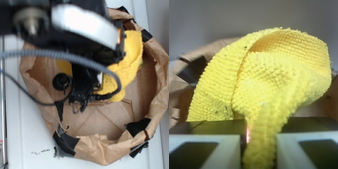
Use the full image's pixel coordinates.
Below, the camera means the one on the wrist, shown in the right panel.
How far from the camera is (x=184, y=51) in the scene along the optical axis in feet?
0.783

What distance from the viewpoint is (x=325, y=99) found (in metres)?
0.197

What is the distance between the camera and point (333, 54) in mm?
197

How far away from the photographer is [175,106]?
13.9 centimetres

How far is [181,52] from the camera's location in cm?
24.3

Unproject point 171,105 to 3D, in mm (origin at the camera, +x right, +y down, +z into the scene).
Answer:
(-100, 25, 135)

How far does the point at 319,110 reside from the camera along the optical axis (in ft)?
0.694

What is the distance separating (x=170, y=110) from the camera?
13.3 centimetres

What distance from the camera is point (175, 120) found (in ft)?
0.427
